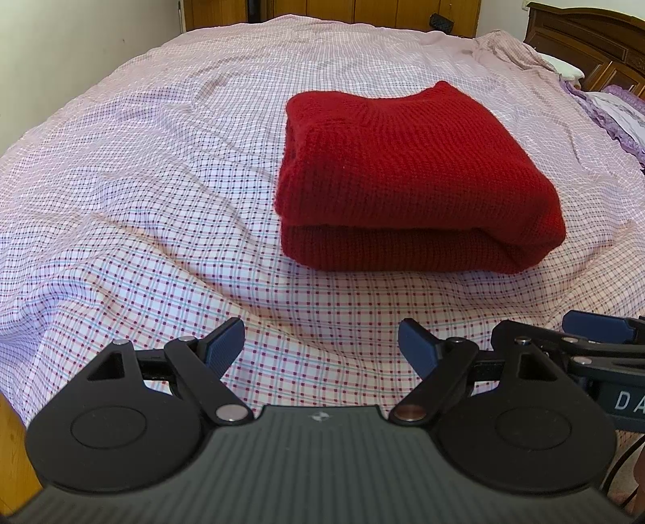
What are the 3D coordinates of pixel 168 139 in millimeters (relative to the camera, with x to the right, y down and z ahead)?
(-209, -164, 355)

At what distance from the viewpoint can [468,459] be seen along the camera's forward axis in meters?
0.04

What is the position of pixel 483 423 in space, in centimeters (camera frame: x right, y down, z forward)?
(3.6, 3.6, 5.3)

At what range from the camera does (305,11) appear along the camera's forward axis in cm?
213.4

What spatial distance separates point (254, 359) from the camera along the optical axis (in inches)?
6.91

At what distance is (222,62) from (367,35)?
1.929 ft

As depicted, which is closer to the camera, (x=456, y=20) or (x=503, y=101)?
(x=503, y=101)

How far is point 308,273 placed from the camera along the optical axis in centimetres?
21.7

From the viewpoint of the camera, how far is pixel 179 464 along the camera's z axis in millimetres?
43

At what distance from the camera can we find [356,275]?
8.52 inches

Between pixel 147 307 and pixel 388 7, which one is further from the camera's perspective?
pixel 388 7

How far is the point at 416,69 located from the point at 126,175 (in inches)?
24.64

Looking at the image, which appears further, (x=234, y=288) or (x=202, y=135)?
(x=202, y=135)

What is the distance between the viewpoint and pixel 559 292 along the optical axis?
210mm

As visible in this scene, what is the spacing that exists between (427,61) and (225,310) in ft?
2.57

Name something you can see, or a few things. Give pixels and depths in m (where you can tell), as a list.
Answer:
- checked sheet [141,201]: 0.261 m
- wooden headboard [593,36]

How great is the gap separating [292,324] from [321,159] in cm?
10.7

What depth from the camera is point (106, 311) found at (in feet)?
0.59
